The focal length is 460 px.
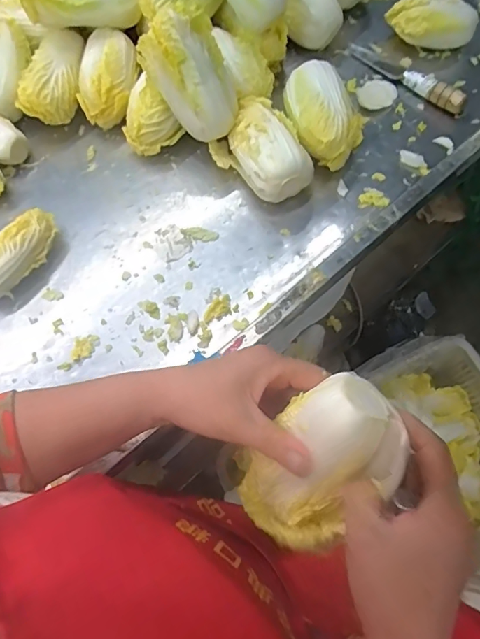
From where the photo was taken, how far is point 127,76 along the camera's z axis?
24.27 inches

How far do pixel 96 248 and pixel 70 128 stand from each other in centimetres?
20.1

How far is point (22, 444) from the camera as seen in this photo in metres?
0.315

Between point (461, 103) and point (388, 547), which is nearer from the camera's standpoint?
point (388, 547)

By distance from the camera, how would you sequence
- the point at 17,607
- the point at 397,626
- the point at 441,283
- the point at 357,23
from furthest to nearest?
the point at 441,283 → the point at 357,23 → the point at 397,626 → the point at 17,607

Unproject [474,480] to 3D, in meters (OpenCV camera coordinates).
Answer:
(0.492, 0.338, 0.973)

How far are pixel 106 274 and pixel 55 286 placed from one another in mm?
60

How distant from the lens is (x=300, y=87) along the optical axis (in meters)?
0.585

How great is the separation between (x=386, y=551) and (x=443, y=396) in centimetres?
93.8

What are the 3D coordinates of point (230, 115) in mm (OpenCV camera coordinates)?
(-11, -244, 553)

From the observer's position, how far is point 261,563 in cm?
41.3

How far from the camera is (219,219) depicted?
1.891ft

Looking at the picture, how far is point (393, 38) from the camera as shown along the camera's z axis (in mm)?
688

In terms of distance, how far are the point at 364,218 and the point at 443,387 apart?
69.8cm

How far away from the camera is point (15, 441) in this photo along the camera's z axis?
0.314 metres

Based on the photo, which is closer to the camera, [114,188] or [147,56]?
[147,56]

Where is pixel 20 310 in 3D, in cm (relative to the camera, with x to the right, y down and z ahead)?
(-25.4, -1.0, 53.8)

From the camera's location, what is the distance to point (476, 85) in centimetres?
64.3

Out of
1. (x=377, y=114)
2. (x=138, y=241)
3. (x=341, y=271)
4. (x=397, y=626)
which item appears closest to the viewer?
(x=397, y=626)

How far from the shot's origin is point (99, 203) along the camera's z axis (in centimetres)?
59.5

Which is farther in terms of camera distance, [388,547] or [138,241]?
[138,241]

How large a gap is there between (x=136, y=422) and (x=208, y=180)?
371mm

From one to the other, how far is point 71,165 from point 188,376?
42.9 centimetres
